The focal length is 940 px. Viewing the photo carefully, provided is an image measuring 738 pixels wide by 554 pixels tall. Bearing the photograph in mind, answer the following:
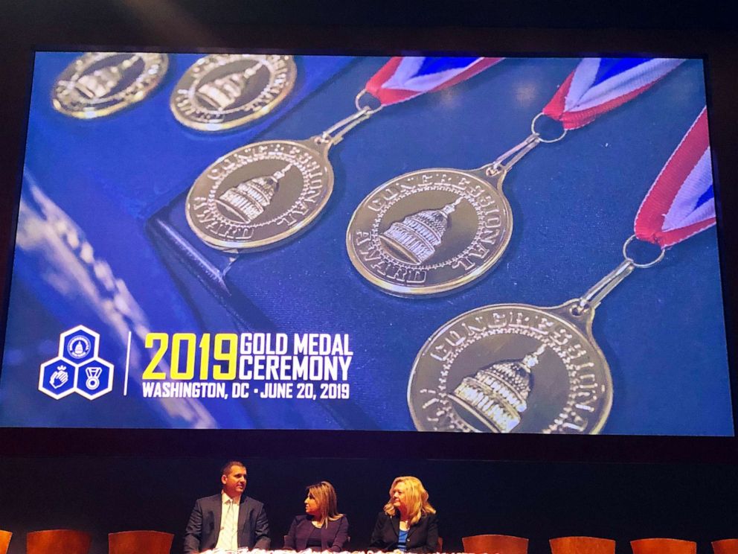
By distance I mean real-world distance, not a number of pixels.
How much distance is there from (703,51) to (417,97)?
74.5 inches

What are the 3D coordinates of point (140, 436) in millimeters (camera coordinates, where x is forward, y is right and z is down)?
(5465, -1328, 930)

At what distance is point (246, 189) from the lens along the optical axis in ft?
19.3

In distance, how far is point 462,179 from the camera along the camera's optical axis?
19.3 ft

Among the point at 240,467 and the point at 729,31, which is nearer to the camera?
the point at 240,467

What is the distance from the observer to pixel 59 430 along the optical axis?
5.49 m

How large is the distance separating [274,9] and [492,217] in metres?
1.99

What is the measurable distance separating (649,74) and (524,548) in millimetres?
3092

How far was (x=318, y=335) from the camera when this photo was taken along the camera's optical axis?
18.4 ft

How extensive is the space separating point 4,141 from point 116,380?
1.75m

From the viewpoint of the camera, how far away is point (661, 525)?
5.61m

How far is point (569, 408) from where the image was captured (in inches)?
215

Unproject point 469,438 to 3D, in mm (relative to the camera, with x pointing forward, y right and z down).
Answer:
(5465, 587, 938)

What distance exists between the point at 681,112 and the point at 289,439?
3207 millimetres

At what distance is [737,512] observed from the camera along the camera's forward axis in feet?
18.4

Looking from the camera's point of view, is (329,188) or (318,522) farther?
(329,188)

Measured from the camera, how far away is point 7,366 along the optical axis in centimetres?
557

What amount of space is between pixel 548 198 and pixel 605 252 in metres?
0.48

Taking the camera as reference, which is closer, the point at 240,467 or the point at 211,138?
the point at 240,467

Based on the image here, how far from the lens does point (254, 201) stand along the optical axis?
5.88m

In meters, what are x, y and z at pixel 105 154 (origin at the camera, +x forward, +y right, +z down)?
(5.95, -1.67, -0.78)
